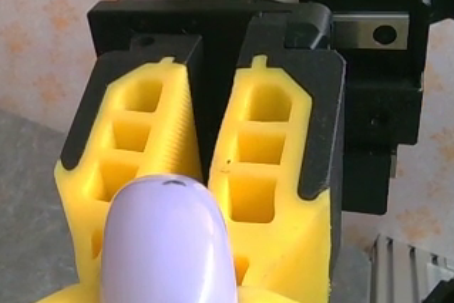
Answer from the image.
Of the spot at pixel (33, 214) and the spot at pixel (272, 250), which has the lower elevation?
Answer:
It's the spot at pixel (33, 214).
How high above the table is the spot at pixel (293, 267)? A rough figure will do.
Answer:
It's 329 mm up.
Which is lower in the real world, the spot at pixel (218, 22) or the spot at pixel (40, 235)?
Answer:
It's the spot at pixel (40, 235).
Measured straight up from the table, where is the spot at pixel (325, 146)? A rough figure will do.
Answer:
It's 348 mm up.
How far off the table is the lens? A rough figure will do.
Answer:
It's 393 mm up.
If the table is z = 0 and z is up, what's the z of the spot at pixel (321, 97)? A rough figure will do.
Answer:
It's 354 mm up.
